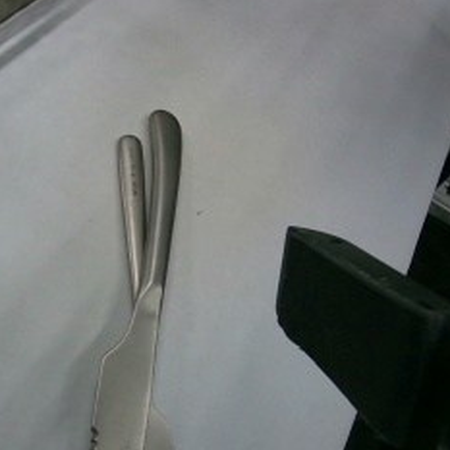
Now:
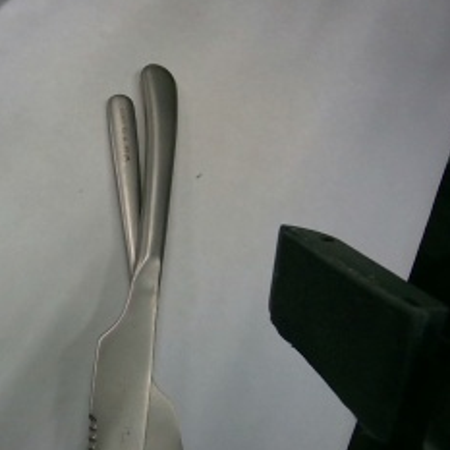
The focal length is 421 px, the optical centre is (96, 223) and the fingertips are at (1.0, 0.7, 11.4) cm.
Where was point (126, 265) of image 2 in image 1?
[130, 291]
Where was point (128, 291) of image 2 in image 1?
[131, 314]
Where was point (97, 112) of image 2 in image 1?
[108, 150]
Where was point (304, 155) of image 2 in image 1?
[297, 197]
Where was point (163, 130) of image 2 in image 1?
[168, 170]
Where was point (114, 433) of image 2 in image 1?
[114, 447]
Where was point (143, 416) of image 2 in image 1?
[142, 432]
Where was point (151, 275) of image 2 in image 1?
[153, 300]
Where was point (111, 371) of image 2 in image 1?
[112, 388]
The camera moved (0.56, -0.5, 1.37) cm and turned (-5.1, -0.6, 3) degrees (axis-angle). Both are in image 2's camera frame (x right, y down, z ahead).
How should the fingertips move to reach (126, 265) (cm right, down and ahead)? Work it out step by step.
In image 1: (130, 291)
Lens distortion: small
With the camera's turn undone = (130, 291) rotated by (5.1, 0.6, -3) degrees = (137, 251)
Disparity in y = 251 − 265 = -14 px
Pixels from centre = 251 − 223 = 28 px
Depth = (focal length × move down − pixels from centre × move ahead) / disparity = (421 × (-0.5) − 28 × 1.37) / (-14) = (-210.5 − 38.36) / (-14) = -248.86 / (-14) = 17.8 cm
Right of the camera = (x − centre x) × depth / focal length = (126 − 96) × 17.8 / 421 = 1.3 cm
Down from the camera = (y − centre y) × depth / focal length = (265 − 223) × 17.8 / 421 = 1.8 cm
From the fingertips = (right, down, depth) − fingertips = (1.3, 1.8, 17.8) − (1.0, 0.7, 11.4) = (0.3, 1.1, 6.4) cm
If I closed now, would that point be between the fingertips? no
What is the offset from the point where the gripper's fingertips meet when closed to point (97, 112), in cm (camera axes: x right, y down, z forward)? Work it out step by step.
In image 1: (108, 150)
Lens distortion: small
With the camera's turn undone = (108, 150) rotated by (5.1, 0.6, -3) degrees = (108, 110)
Disparity in x = 108 − 97 = 11 px
Pixels from centre = 108 − 96 = 12 px
Depth = (focal length × move right − pixels from centre × move ahead) / disparity = (421 × 0.56 − 12 × 1.37) / 11 = (235.76 − 16.44) / 11 = 219.32 / 11 = 19.9 cm
Right of the camera = (x − centre x) × depth / focal length = (97 − 96) × 19.9 / 421 = 0.0 cm
Down from the camera = (y − centre y) × depth / focal length = (112 − 223) × 19.9 / 421 = -5.2 cm
From the fingertips = (right, down, depth) − fingertips = (0.0, -5.2, 19.9) − (1.0, 0.7, 11.4) = (-1.0, -5.9, 8.5) cm
If I closed now, would that point be between the fingertips? no
